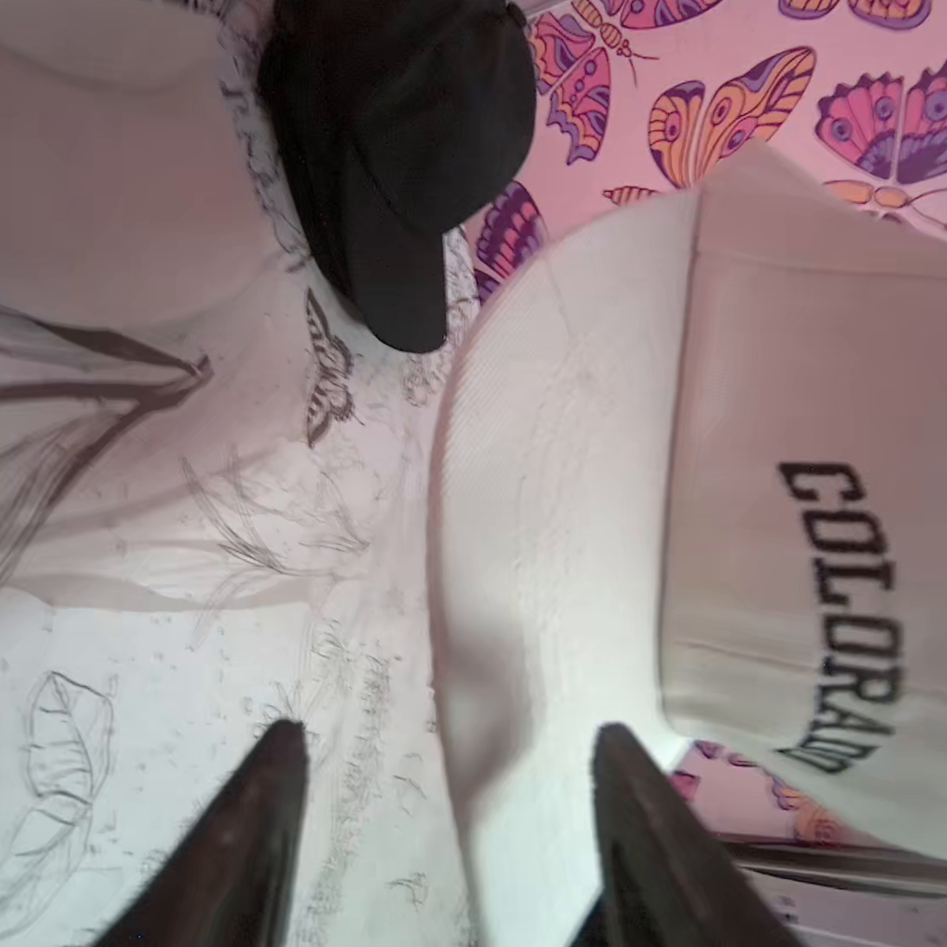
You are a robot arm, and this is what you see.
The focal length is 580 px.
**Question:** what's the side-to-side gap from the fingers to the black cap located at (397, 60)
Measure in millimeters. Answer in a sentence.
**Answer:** To be in line with the black cap located at (397, 60), the fingertips should slide 28 millimeters to the left.

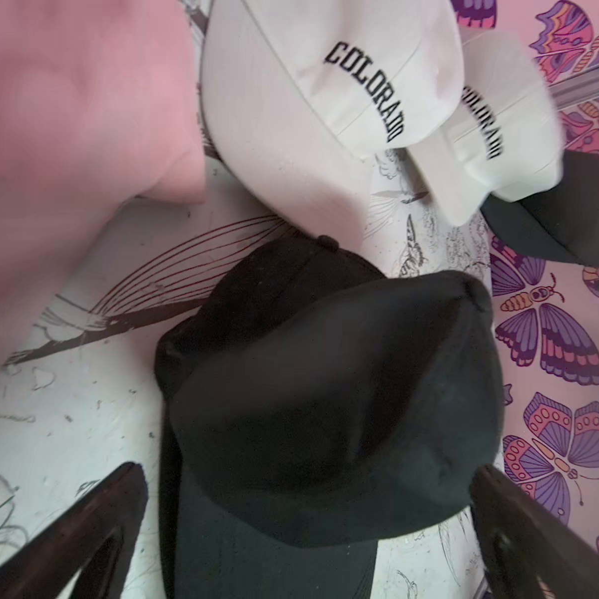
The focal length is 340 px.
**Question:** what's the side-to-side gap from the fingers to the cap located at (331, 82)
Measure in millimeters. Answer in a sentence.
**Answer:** To be in line with the cap located at (331, 82), the fingertips should slide 14 millimeters to the right.

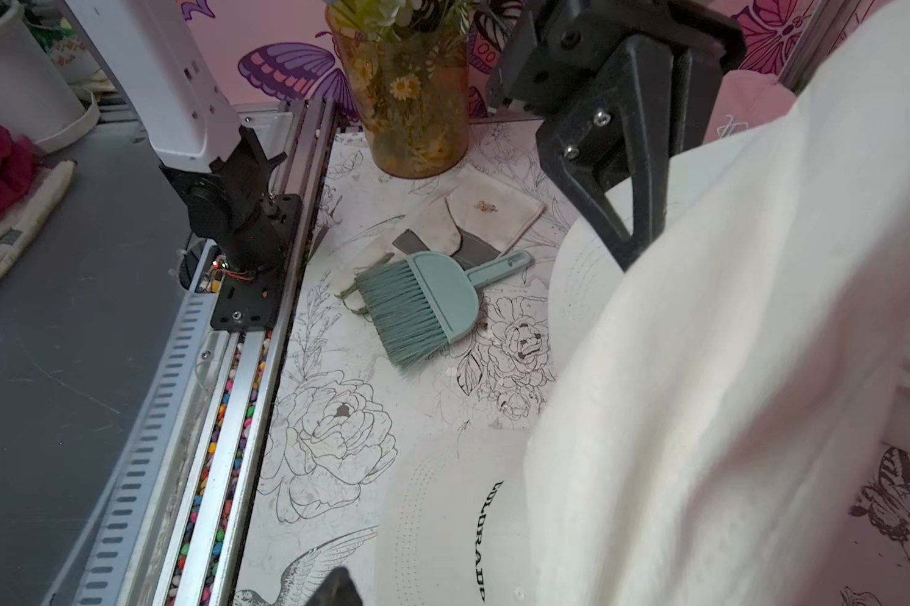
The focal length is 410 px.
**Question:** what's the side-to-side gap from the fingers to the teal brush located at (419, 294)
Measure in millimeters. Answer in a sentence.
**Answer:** To be in line with the teal brush located at (419, 294), the fingertips should slide 52 millimeters to the left.

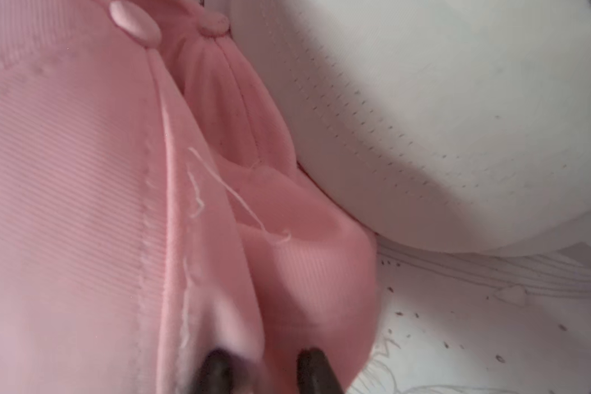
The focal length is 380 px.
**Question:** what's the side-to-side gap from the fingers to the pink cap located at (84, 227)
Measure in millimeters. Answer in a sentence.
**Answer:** To be in line with the pink cap located at (84, 227), the fingertips should slide 37 millimeters to the left.

